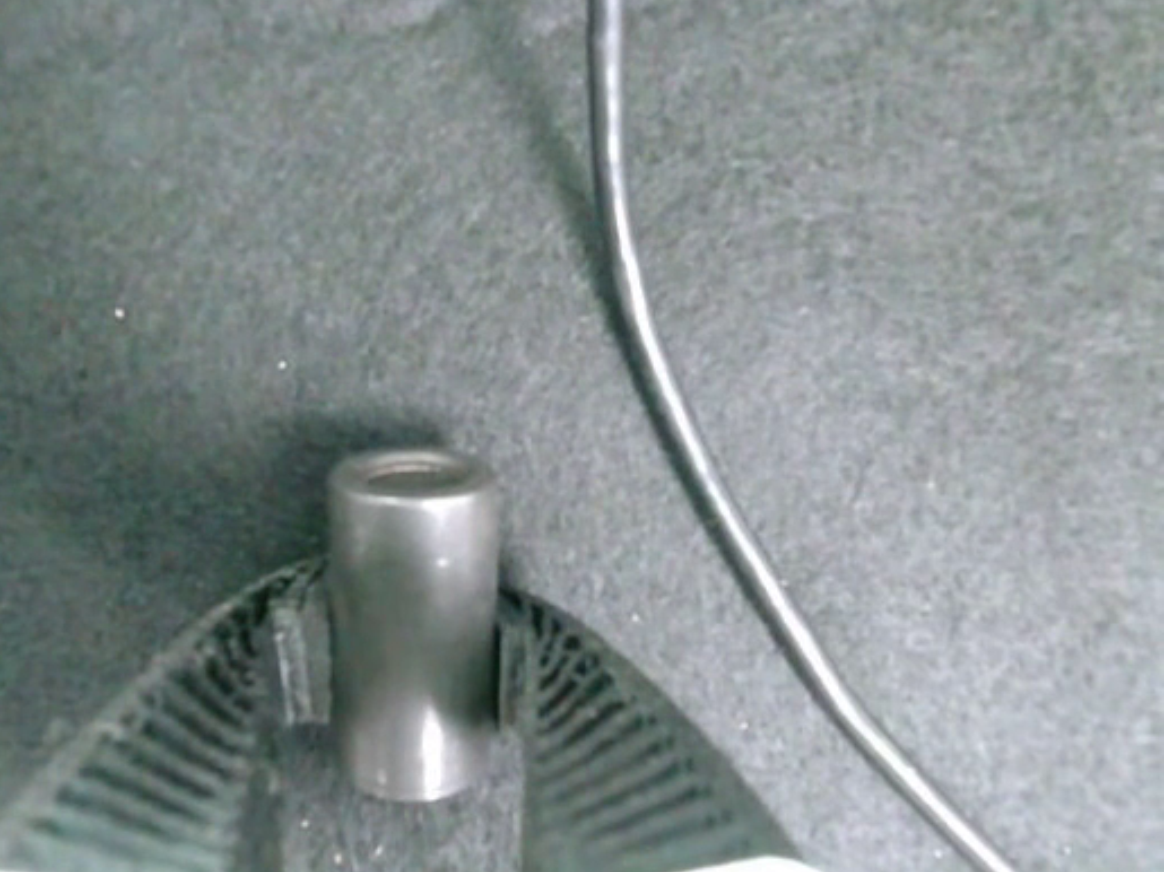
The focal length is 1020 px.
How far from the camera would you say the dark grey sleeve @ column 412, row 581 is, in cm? Its depth is about 10.8 centimetres.
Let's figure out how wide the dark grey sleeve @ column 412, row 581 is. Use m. 0.018 metres wide.
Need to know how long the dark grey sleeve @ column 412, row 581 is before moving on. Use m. Around 0.039 metres, longest side.
